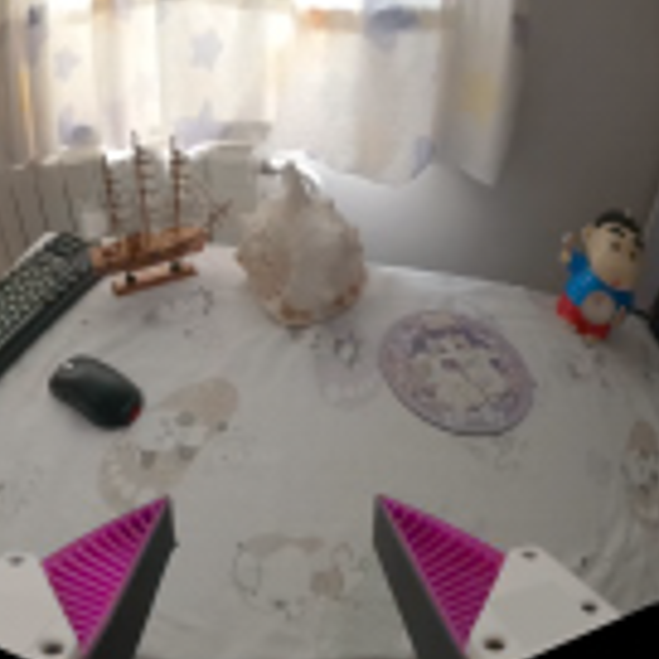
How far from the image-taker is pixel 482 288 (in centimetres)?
71.1

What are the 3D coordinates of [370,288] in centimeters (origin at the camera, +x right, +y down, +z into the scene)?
(6.6, -6.5, 66.5)

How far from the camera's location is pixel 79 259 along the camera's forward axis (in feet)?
1.874

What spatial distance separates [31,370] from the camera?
1.448 feet

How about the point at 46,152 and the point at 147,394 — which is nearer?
the point at 147,394

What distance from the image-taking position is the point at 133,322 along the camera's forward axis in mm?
535

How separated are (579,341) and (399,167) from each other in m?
0.434

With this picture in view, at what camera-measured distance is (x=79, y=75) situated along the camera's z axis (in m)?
0.680

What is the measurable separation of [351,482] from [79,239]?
565 millimetres

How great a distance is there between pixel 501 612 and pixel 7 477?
0.468 m

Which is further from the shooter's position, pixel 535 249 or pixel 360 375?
pixel 535 249

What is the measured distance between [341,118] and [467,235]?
1.271ft

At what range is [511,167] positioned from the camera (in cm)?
77.8

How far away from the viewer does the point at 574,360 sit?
1.986 ft

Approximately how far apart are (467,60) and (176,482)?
0.830 meters

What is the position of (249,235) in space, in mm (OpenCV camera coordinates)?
(-110, -134, 579)

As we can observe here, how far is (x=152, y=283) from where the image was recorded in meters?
0.597

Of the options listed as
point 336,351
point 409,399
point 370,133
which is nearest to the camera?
point 409,399

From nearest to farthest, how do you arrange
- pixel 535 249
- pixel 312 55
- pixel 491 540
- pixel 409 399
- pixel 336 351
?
pixel 491 540 < pixel 409 399 < pixel 336 351 < pixel 312 55 < pixel 535 249

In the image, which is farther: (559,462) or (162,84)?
(162,84)

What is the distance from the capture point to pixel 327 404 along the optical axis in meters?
0.484

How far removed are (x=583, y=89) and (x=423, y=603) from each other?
921 millimetres

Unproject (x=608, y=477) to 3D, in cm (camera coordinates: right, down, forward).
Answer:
(38.1, 18.9, 44.6)
